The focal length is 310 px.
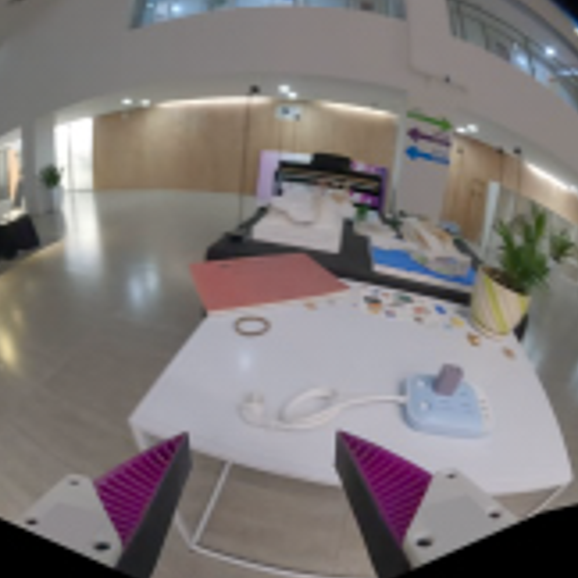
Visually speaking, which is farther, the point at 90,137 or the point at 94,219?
the point at 90,137

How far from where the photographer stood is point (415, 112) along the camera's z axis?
119.77 inches

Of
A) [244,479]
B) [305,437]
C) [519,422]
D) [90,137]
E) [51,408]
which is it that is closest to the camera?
[305,437]

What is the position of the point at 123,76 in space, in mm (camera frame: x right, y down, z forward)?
(-2322, -3253, 3271)

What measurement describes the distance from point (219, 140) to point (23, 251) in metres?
4.078

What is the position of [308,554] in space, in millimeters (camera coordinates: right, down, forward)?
(96, 954, 821)

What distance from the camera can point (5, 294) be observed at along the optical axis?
2058 mm

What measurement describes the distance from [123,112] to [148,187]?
6.446ft

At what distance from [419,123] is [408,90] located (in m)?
0.427

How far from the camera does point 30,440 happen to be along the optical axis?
96.3 cm

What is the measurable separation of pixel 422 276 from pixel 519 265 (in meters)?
0.410

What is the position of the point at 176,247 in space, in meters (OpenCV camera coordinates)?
(-1.227, -0.473, 3.276)

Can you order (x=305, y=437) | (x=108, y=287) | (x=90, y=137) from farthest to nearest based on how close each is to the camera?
(x=90, y=137) → (x=108, y=287) → (x=305, y=437)

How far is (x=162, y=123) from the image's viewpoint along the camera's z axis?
5.434 metres

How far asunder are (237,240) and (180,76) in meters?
3.664

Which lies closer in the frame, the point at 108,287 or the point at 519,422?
the point at 519,422

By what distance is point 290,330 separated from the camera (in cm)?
64.1

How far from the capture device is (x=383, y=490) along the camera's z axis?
92 millimetres

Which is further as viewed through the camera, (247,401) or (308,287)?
(308,287)

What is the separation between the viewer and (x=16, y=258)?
278.8 centimetres

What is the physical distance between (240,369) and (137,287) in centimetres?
225.3

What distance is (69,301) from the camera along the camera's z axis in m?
2.098

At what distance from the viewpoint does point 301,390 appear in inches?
19.05
